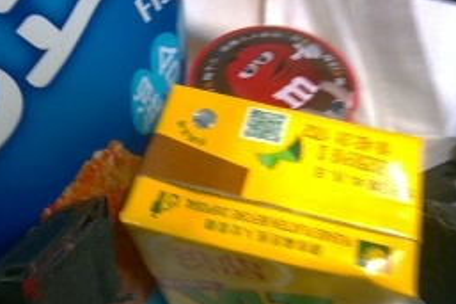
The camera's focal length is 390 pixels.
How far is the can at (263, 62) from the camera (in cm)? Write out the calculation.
Actual size ≈ 6.0 cm
Endpoints: (203, 50), (356, 81)
Apparent size = √((356 − 203)² + (81 − 50)²) = 156 px
Depth = focal length × actual size / apparent size = 390 × 6.0 / 156 = 15.0 cm
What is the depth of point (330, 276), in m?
0.080
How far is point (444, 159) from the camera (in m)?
0.172
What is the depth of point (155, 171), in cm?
8.7
